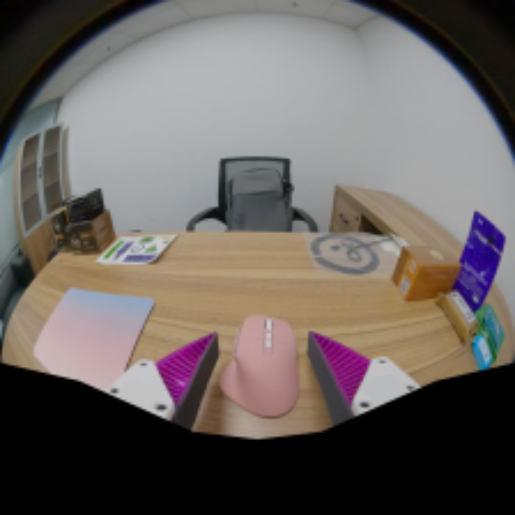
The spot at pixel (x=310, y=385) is 0 mm above the table.
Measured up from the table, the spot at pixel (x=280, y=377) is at 28 mm.
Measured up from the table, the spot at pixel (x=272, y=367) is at 34 mm.
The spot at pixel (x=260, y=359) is 37 mm above the table.
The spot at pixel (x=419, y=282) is 39 mm above the table.
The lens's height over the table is 208 mm.
